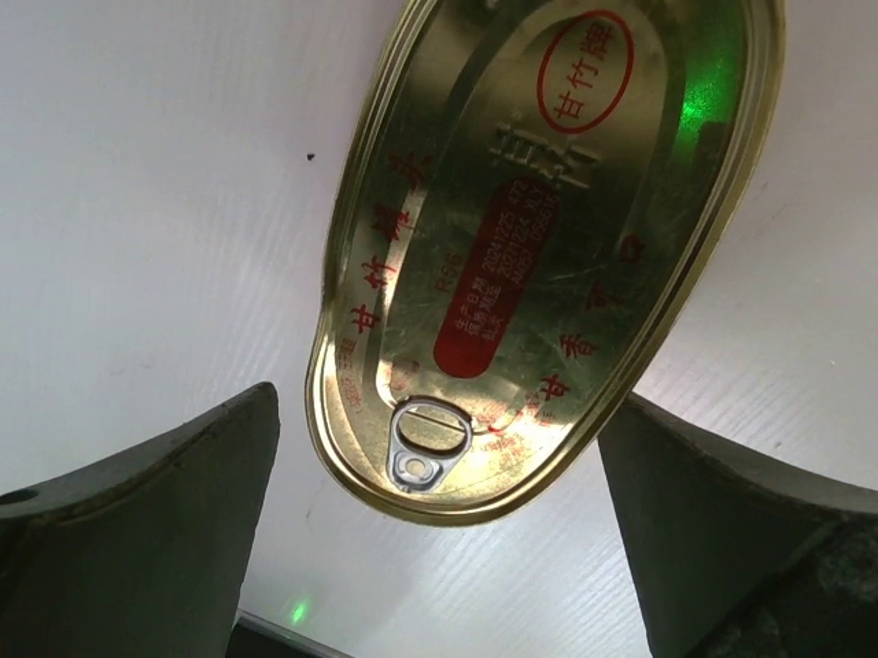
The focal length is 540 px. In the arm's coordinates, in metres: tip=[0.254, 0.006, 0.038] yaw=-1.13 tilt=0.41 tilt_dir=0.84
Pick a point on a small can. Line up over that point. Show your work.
Small can: pixel (553, 156)
Going straight down, the gripper lands at: (435, 396)
Offset right in the picture ~ 0.025 m
Offset up in the picture ~ 0.068 m
Picture right, in the arm's axes = (cos(yaw), sin(yaw)) = (cos(-1.13), sin(-1.13)) = (0.427, -0.904)
Picture up, in the arm's axes = (-sin(yaw), cos(yaw)) = (0.904, 0.427)
Move = offset right * picture right + offset up * picture up = 0.025 * (0.427, -0.904) + 0.068 * (0.904, 0.427) = (0.072, 0.006) m
Goal = tip + move = (0.254, 0.006) + (0.072, 0.006) = (0.326, 0.012) m
Distance to move = sqrt(0.072**2 + 0.006**2) = 0.072 m
Lined up before moving (within 0.02 m)? 0.072 >= 0.02, so no
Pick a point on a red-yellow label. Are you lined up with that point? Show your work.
Red-yellow label: pixel (519, 218)
Going straight down, the gripper lands at: (435, 396)
Offset right in the picture ~ 0.020 m
Offset up in the picture ~ 0.056 m
Picture right, in the arm's axes = (cos(yaw), sin(yaw)) = (cos(-1.13), sin(-1.13)) = (0.427, -0.904)
Picture up, in the arm's axes = (-sin(yaw), cos(yaw)) = (0.904, 0.427)
Move = offset right * picture right + offset up * picture up = 0.020 * (0.427, -0.904) + 0.056 * (0.904, 0.427) = (0.059, 0.006) m
Goal = tip + move = (0.254, 0.006) + (0.059, 0.006) = (0.313, 0.012) m
Distance to move = sqrt(0.059**2 + 0.006**2) = 0.059 m
Lined up (within 0.02 m)? 0.059 >= 0.02, so no
